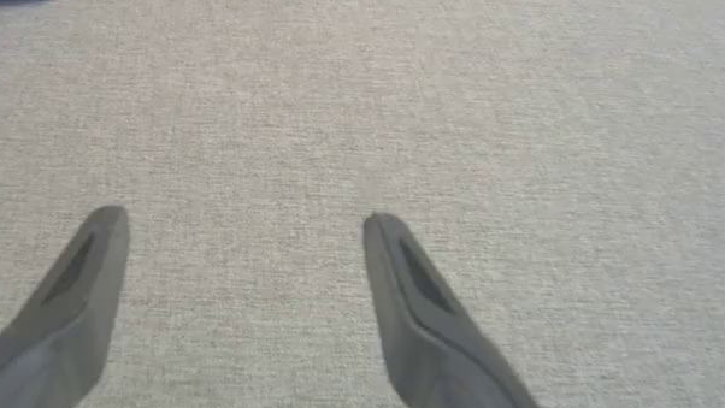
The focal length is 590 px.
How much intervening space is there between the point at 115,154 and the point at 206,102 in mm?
45

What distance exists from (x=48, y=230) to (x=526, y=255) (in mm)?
160

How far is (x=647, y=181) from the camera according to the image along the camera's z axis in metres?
0.253

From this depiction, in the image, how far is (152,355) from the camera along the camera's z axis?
0.167 m

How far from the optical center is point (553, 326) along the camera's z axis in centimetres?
20.1

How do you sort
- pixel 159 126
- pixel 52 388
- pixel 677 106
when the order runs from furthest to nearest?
pixel 677 106 > pixel 159 126 > pixel 52 388

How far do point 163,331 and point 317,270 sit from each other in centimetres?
5.2

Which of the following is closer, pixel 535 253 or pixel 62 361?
pixel 62 361

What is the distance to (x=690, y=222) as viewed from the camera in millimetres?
244

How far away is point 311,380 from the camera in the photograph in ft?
0.567

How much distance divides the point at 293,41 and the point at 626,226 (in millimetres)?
151

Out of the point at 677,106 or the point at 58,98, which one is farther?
the point at 677,106

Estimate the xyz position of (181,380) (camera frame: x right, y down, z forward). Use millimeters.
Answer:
(-50, 51, 165)

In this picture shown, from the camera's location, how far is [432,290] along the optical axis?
94 mm

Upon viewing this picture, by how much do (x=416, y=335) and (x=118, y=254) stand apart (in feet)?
0.157

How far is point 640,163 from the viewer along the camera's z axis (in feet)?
0.850

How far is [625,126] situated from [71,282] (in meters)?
0.246

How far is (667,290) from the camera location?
0.220 metres

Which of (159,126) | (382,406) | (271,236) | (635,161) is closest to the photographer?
(382,406)

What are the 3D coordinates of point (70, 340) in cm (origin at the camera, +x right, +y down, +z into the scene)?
(-3.9, 1.9, 7.5)

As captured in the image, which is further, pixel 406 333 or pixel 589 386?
pixel 589 386

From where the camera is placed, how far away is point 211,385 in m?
0.166

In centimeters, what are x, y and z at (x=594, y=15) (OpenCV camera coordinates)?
(11.8, -9.8, 33.5)
